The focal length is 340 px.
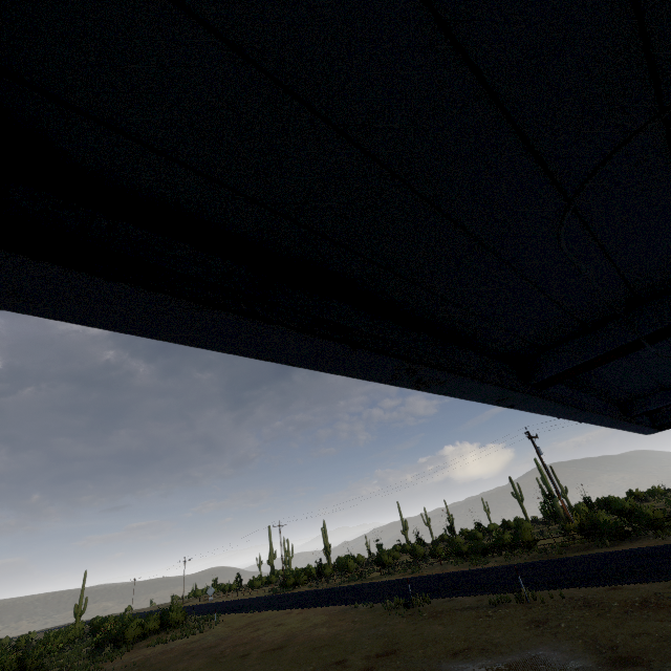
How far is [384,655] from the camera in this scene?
1137cm

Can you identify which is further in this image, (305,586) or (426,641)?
(305,586)

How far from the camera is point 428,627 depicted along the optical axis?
1302cm

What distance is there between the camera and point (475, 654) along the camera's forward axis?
31.4ft

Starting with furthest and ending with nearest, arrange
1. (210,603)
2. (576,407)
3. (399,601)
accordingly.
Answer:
1. (210,603)
2. (399,601)
3. (576,407)

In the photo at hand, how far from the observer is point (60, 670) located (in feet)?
81.2

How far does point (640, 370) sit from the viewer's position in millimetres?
3662

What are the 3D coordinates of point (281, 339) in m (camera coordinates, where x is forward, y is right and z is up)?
(1.27, -0.20, -0.01)

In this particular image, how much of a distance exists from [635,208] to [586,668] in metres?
10.8

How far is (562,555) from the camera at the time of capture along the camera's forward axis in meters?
21.8

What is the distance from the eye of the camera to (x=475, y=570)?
23.2 meters

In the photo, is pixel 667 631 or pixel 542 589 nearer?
pixel 667 631

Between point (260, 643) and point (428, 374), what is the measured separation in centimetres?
2275

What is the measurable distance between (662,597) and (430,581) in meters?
16.2

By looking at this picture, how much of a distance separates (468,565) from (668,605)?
20.3 m

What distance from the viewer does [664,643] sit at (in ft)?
25.2

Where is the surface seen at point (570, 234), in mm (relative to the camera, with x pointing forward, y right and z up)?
(1529, 1073, 461)

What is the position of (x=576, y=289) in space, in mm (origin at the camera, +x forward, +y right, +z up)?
(1956, 1403, 266)

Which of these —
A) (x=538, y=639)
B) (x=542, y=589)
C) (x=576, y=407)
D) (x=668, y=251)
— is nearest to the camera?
(x=668, y=251)

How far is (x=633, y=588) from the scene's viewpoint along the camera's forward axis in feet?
37.8

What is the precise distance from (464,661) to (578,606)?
4.89 meters

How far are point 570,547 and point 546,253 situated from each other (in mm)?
29513
